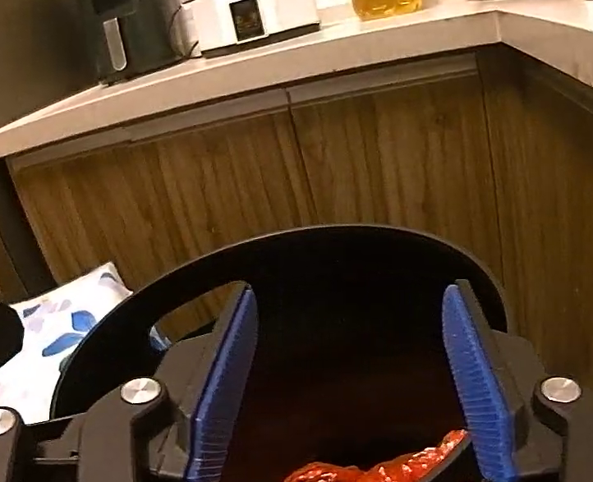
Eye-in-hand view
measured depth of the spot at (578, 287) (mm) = 568
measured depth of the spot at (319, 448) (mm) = 383
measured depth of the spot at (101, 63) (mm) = 1057
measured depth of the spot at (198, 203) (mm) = 864
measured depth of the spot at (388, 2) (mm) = 946
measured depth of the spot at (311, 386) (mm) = 365
